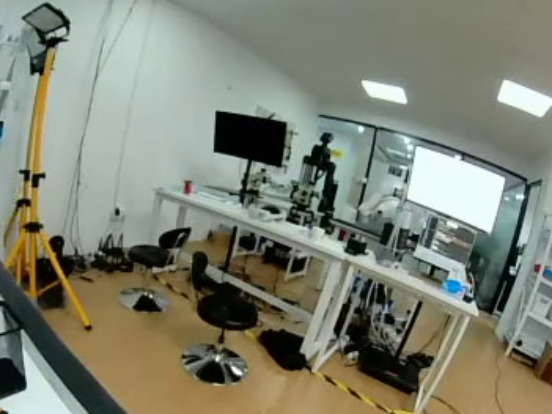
1. Estimate the distance from the camera to the point at (16, 129). Give it in cm.
178
2. Estimate the distance from the camera to the point at (120, 11). Give it in cm.
236
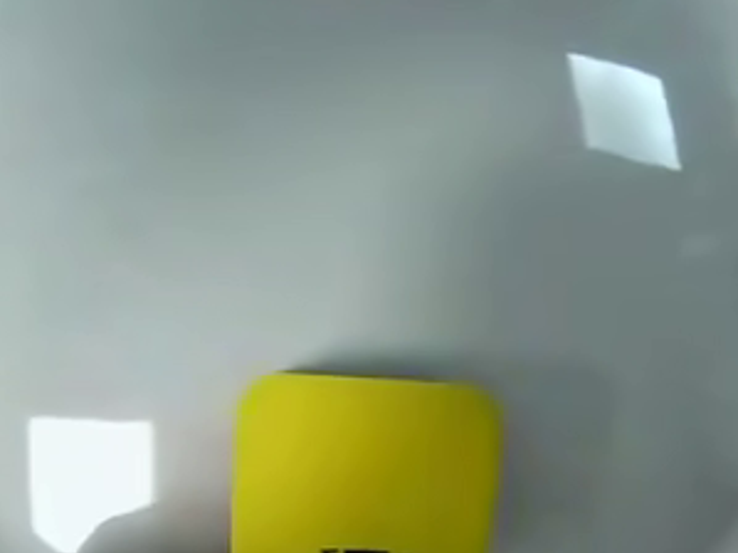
3. Estimate the distance from the camera to the point at (443, 40). Give it in cm.
14
4. Estimate the distance from the camera to the point at (371, 149). Give it in cm.
13
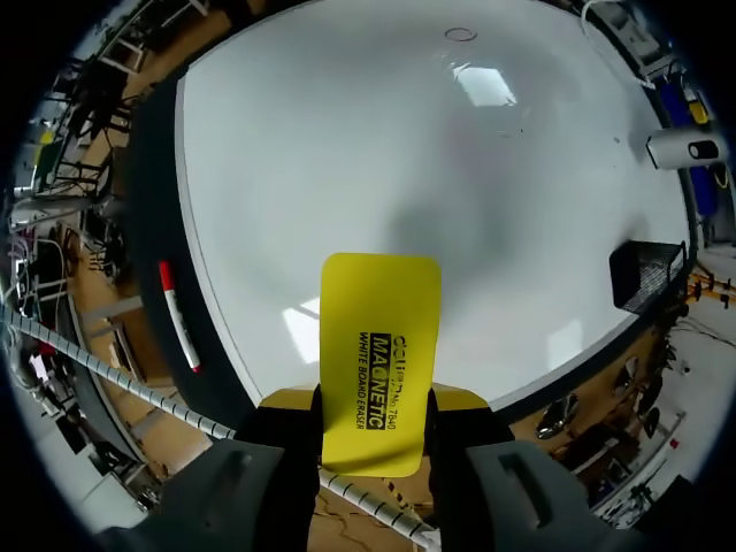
5. Estimate the distance from the camera to the point at (533, 189). Give it in cm.
18
6. Estimate the distance from the camera to the point at (340, 296). Give it in cm.
9
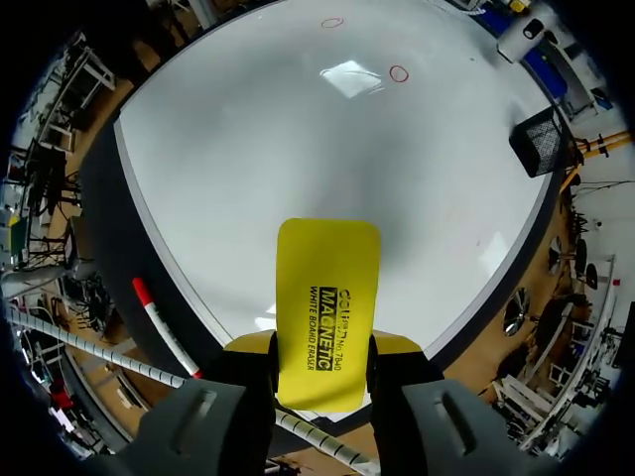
7. Estimate the distance from the camera to the point at (448, 93). Give it in cm.
19
8. Estimate the distance from the camera to the point at (172, 200). Give it in cm.
18
